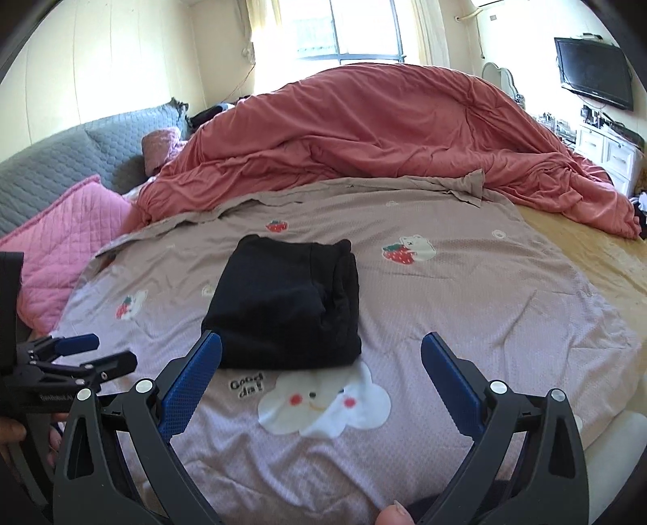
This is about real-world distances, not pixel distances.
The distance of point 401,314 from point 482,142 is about 0.746 m.
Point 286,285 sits 0.315 m from the camera.
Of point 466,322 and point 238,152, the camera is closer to point 466,322.
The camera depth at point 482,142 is 0.648 m.
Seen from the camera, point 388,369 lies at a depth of 0.250 m.
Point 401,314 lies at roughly 0.313 m from the camera.
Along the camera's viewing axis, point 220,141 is 0.686 m out.
